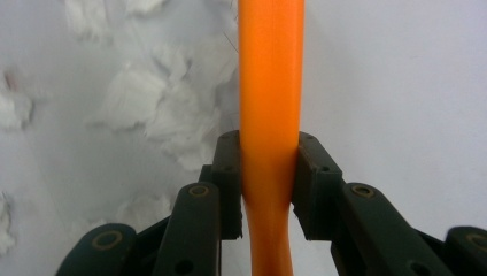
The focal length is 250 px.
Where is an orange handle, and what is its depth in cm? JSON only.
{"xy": [269, 17], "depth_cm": 7.8}
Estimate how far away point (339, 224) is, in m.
0.074
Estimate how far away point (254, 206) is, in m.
0.094
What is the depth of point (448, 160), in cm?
20.0
